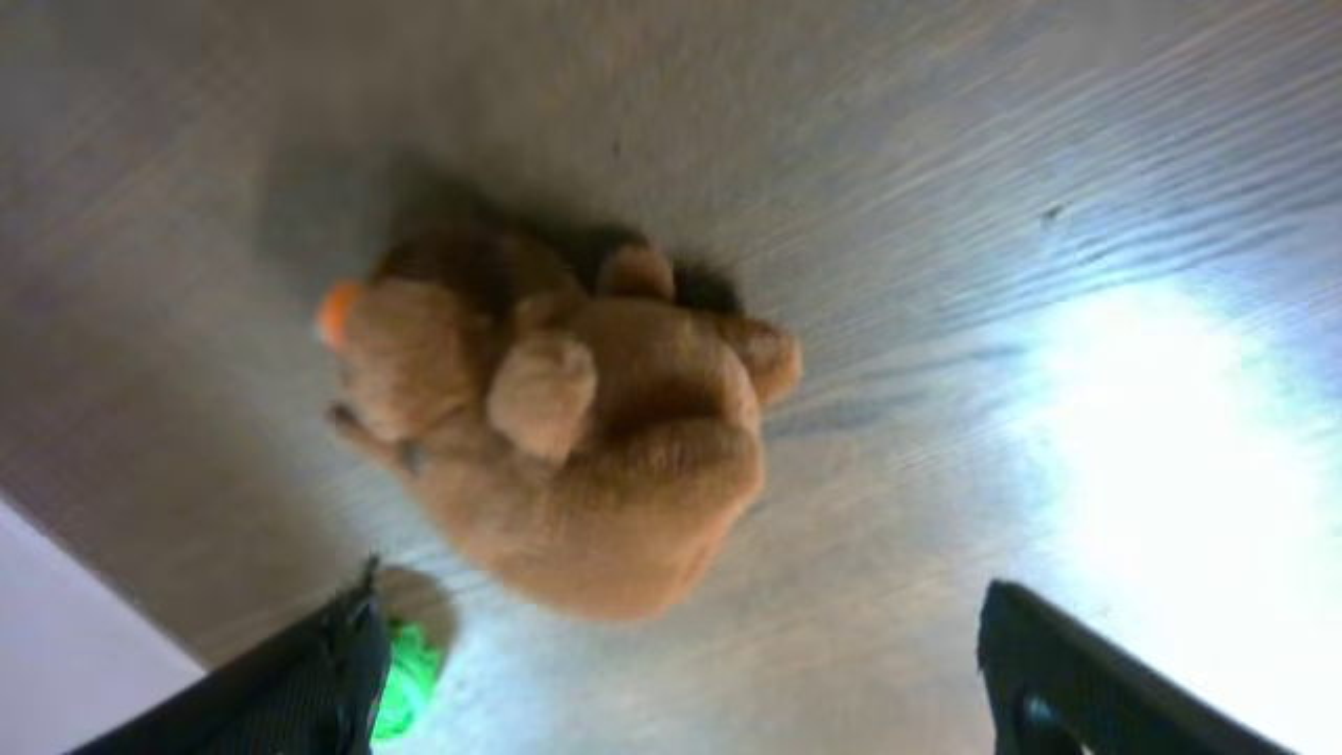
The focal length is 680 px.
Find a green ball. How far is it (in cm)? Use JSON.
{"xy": [409, 676], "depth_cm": 26.7}
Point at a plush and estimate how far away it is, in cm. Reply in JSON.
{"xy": [567, 439], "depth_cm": 15.1}
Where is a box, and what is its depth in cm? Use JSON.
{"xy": [61, 628], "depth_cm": 29.1}
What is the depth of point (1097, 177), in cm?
19.6
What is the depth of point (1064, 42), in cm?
18.2
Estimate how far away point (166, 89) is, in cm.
19.9
